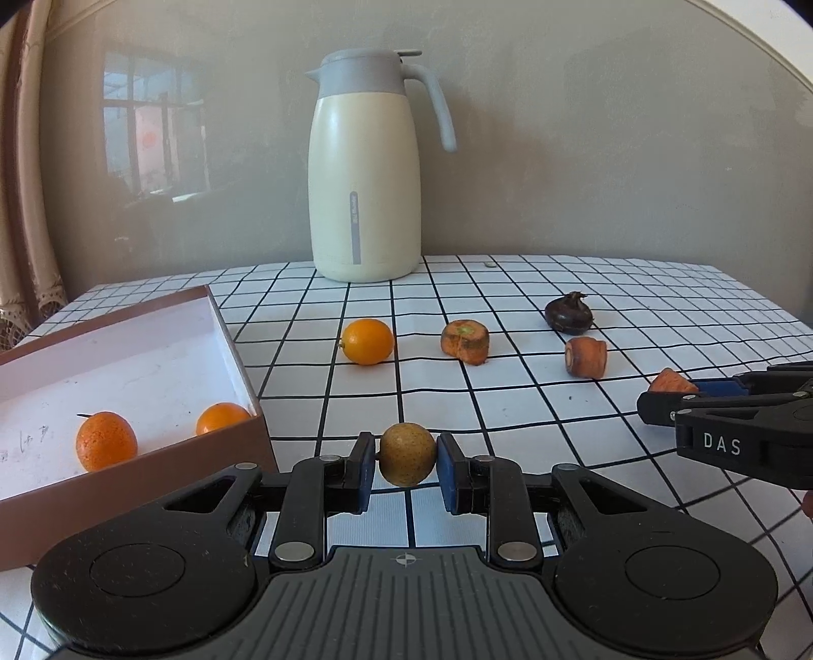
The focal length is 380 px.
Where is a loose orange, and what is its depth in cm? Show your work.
Location: (368, 341)
Endpoints: (340, 342), (394, 342)
Size in pixels = 394 − 340 = 54 px
Actual size ≈ 3.9 cm
Depth = focal length × actual size ÷ size in pixels = 380 × 3.9 ÷ 54 = 27.4 cm
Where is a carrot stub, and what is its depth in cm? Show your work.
Location: (465, 341)
Endpoints: (444, 329), (488, 351)
Size in pixels = √((488 − 444)² + (351 − 329)²) = 49 px
Actual size ≈ 3.7 cm
Depth = focal length × actual size ÷ size in pixels = 380 × 3.7 ÷ 49 = 28.7 cm
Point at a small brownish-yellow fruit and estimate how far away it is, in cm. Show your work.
Location: (407, 461)
Endpoints: (407, 422), (407, 487)
Size in pixels = 487 − 422 = 65 px
Actual size ≈ 2.6 cm
Depth = focal length × actual size ÷ size in pixels = 380 × 2.6 ÷ 65 = 15.2 cm
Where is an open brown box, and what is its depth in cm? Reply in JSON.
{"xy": [195, 347], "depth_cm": 29.9}
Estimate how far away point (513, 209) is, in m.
0.53
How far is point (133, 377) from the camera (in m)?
0.26
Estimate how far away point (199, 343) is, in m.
0.30
